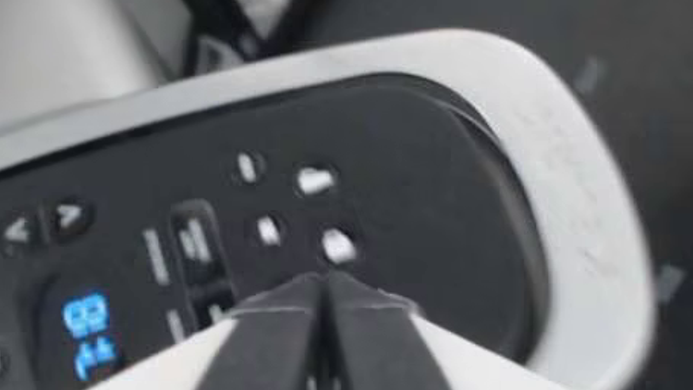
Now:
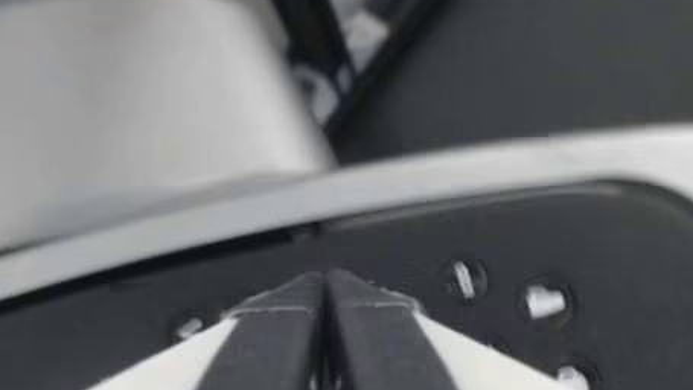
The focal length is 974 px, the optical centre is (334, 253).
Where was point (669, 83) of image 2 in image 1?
[552, 27]
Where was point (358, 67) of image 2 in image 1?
[262, 34]
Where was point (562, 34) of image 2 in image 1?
out of view
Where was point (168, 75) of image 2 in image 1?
[12, 25]
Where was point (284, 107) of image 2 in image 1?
[118, 47]
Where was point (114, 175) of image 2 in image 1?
out of view
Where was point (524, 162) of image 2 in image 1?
[302, 67]
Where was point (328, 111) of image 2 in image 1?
hidden
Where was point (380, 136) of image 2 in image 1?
hidden
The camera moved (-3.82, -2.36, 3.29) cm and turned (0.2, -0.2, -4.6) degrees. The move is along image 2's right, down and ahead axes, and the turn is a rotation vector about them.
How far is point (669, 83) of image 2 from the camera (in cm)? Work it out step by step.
Same point in image 1: (552, 27)
Lens distortion: small
With the camera's turn undone = (552, 27) rotated by (-0.2, 0.2, 4.6) degrees = (573, 49)
Parallax in x = 573 − 669 = -96 px
Pixels from centre = 573 − 334 = 239 px
Depth = (focal length × move right − pixels from centre × move ahead) ÷ parallax = (974 × (-3.82) − 239 × 3.29) ÷ (-96) = (-3720.68 − 786.31) ÷ (-96) = -4506.99 ÷ (-96) = 46.9 cm
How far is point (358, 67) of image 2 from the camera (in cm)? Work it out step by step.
Same point in image 1: (262, 34)
Lens distortion: small
With the camera's turn undone = (262, 34) rotated by (-0.2, 0.2, 4.6) degrees = (283, 33)
Parallax in x = 283 − 358 = -75 px
Pixels from centre = 283 − 334 = -51 px
Depth = (focal length × move right − pixels from centre × move ahead) ÷ parallax = (974 × (-3.82) − (-51) × 3.29) ÷ (-75) = (-3720.68 − (-167.79)) ÷ (-75) = -3552.89 ÷ (-75) = 47.4 cm
